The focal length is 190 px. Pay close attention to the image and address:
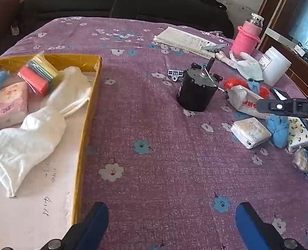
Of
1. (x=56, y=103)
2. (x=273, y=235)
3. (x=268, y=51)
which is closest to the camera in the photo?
(x=273, y=235)

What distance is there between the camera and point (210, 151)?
251mm

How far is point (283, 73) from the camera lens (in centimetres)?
47.1

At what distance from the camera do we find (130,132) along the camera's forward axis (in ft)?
0.808

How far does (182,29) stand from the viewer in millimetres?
668

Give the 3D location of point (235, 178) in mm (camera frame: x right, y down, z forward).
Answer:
(105, 67, 223)

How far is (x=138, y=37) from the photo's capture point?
0.534 metres

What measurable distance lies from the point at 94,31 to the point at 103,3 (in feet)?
3.363

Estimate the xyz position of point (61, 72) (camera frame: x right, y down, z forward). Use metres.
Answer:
(-0.143, -0.084, 0.266)

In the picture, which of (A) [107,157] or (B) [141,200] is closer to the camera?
(B) [141,200]

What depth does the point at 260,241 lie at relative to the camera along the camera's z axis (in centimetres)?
6.7

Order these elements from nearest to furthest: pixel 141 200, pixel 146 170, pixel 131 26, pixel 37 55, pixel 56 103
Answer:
pixel 141 200, pixel 146 170, pixel 56 103, pixel 37 55, pixel 131 26

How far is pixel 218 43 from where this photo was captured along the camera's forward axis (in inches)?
26.35

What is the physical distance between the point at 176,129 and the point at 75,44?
0.360 m

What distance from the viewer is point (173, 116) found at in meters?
0.285

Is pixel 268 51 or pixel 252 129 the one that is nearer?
pixel 252 129

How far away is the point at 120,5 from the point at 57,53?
118.5cm

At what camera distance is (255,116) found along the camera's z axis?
0.341 m

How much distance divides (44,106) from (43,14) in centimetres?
148.7

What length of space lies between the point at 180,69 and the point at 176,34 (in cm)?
28.4

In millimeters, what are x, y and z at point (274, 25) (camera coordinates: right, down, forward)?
(950, -875, 1201)

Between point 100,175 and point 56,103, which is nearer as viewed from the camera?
point 100,175
